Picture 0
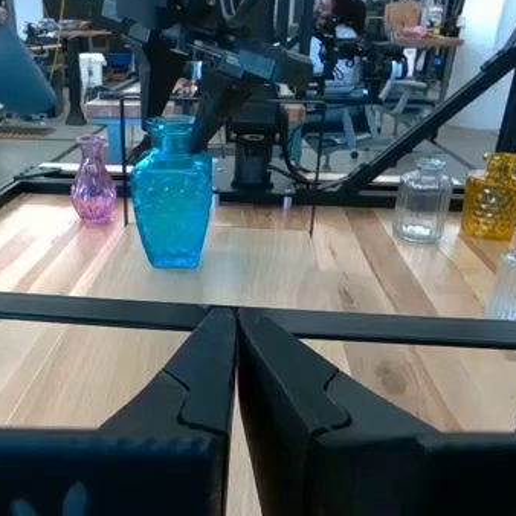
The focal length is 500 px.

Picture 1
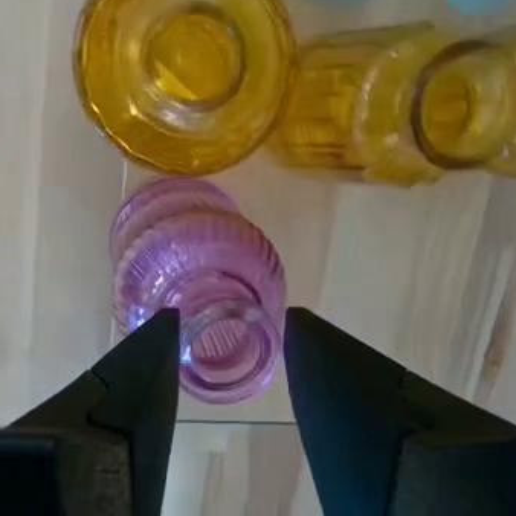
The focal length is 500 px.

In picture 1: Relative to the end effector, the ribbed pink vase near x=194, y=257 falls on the left.
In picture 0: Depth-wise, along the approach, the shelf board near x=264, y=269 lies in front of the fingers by 0.41 m.
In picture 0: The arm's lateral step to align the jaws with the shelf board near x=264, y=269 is 0.07 m right.
